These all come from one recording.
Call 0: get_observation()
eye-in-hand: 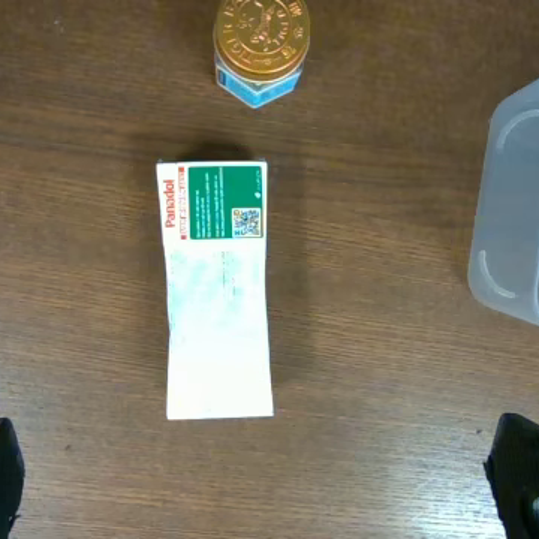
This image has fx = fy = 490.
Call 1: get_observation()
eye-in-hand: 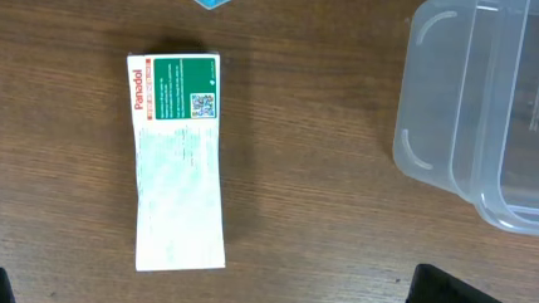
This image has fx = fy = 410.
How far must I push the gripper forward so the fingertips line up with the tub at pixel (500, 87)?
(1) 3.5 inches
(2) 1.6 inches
(1)
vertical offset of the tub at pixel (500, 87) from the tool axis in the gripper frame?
Up: 0.8 inches
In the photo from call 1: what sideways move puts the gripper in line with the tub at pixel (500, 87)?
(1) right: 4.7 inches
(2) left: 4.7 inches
(1)
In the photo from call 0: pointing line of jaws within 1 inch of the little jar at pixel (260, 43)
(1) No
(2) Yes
(1)
